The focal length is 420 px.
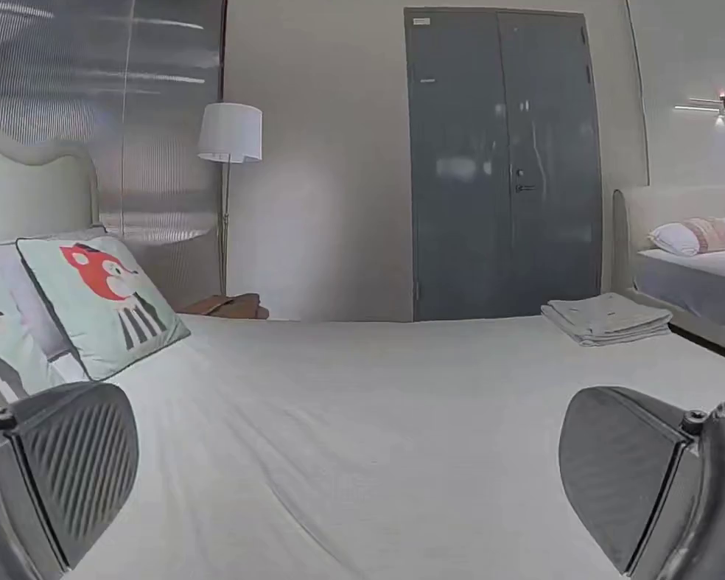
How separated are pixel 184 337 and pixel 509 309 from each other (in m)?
2.381

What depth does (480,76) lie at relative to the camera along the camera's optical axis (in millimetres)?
2618

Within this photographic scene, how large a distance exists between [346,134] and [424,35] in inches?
36.71

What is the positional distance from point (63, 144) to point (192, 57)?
139.4 cm

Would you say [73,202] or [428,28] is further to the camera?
[428,28]

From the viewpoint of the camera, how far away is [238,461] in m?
0.623

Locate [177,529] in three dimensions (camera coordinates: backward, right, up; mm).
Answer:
(-456, -226, -318)

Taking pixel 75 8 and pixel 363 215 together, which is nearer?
pixel 75 8

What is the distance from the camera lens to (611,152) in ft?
8.747

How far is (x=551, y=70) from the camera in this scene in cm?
257.1

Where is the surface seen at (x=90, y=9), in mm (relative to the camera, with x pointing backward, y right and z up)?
(-1223, -1168, 1107)

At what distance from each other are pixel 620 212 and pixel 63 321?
10.520 ft

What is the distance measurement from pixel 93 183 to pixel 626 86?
3.516 meters

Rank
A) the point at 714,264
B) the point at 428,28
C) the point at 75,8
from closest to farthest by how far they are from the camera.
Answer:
the point at 75,8 < the point at 714,264 < the point at 428,28

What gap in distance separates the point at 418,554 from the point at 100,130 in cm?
184.1

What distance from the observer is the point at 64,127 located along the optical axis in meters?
1.235

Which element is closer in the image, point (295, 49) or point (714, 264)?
point (714, 264)

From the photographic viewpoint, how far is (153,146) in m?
1.916

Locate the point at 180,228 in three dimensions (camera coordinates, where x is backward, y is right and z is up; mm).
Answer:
(-2268, -1060, 326)

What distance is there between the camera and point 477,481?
0.566 meters

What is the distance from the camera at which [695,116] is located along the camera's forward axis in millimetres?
2515

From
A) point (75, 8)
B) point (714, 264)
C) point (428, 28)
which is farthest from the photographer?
point (428, 28)

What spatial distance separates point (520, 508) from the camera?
49.4 centimetres
